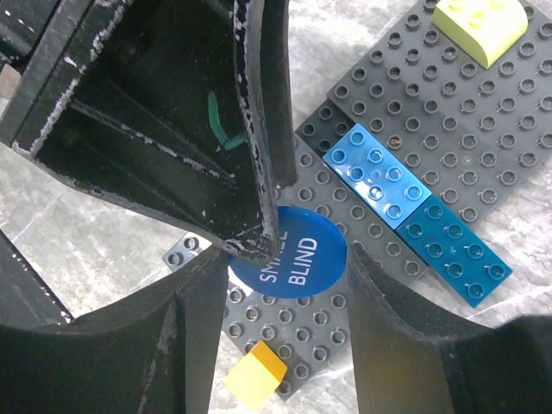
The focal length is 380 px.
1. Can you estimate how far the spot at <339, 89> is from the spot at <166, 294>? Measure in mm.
195 mm
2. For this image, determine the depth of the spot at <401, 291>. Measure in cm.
9.3 cm
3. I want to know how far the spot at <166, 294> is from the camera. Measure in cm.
9.3 cm
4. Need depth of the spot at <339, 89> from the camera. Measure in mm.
246 mm
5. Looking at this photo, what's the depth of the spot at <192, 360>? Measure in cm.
9.8 cm
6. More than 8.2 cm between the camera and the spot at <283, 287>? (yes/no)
yes
